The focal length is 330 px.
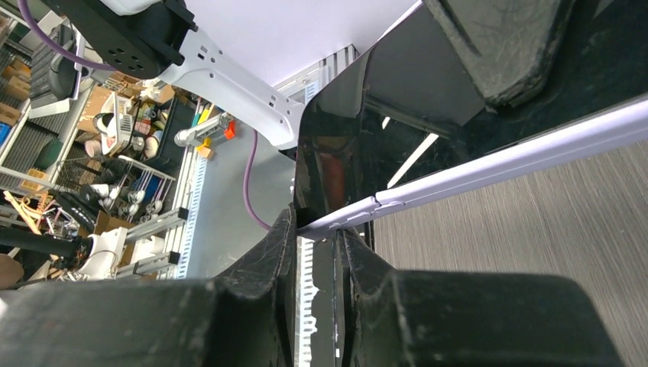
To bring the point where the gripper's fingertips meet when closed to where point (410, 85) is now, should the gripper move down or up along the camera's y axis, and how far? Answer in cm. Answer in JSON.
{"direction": "up", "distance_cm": 5.0}

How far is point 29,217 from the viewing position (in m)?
2.610

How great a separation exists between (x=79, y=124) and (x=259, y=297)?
3.548 m

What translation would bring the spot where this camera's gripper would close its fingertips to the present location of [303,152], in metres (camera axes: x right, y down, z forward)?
(-0.008, -0.032, 0.009)

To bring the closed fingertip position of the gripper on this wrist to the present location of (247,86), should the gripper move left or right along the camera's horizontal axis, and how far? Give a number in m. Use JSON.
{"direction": "left", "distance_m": 0.097}

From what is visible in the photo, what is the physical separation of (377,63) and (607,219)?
38.3 centimetres

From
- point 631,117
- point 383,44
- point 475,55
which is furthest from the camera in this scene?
point 383,44

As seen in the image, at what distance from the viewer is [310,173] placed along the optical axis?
0.485 feet

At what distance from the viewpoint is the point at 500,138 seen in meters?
0.077

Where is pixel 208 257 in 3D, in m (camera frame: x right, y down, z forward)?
(-0.263, 0.164, 0.742)

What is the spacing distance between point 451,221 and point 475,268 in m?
0.071

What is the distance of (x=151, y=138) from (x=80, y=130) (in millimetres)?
821

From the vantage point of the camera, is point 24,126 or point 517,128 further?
point 24,126

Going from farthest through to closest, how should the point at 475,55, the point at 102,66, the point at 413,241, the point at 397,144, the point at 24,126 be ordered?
the point at 24,126 > the point at 413,241 > the point at 102,66 > the point at 397,144 > the point at 475,55

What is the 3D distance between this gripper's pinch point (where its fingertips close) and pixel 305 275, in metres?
0.440

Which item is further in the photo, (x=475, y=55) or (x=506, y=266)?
(x=506, y=266)

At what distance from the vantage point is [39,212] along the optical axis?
2.685m

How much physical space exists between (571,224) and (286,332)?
405 millimetres

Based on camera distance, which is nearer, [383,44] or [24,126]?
[383,44]

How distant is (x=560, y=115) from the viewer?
0.069 m

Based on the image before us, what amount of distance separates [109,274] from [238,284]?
3.165ft

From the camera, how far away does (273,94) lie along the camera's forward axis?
452mm

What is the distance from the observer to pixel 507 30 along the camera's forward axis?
0.078 metres

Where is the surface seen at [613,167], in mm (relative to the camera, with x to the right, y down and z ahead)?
(331, -19, 377)

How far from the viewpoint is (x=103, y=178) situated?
9.147 ft

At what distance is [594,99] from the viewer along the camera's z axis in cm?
6.4

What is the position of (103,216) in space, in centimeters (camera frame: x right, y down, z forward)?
(-169.3, 24.5, 249.3)
